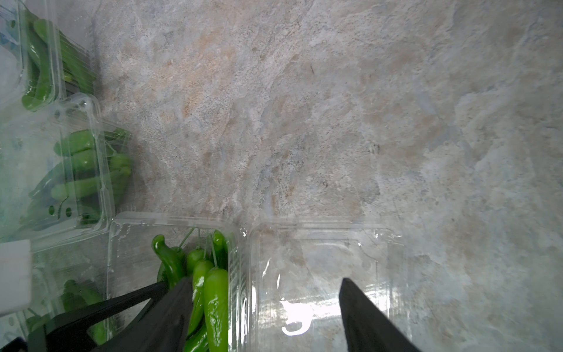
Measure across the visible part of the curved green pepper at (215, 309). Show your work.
True size ≈ 2.1 cm
Opposite edges: (204, 310), (228, 309)
Size in the image = √((228 - 204)² + (310 - 309)²) = 24 px
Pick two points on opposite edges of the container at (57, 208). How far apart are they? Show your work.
True size ≈ 13.1 cm
Opposite edges: (65, 100), (65, 242)
Size in the image = 242 - 100 = 142 px
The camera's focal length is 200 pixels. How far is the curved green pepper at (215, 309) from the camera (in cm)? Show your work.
Distance from the camera = focal length × true size / size in the image = 200 × 2.1 / 24 = 17.5 cm
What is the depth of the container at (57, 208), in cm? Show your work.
Distance from the camera = focal length × true size / size in the image = 200 × 13.1 / 142 = 18.5 cm
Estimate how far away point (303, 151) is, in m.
0.19
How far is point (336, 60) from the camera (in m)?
0.19
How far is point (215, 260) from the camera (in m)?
0.20
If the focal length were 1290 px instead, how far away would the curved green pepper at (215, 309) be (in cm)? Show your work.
Distance from the camera = focal length × true size / size in the image = 1290 × 2.1 / 24 = 112.9 cm
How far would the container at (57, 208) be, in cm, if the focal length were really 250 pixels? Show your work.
Distance from the camera = focal length × true size / size in the image = 250 × 13.1 / 142 = 23.1 cm
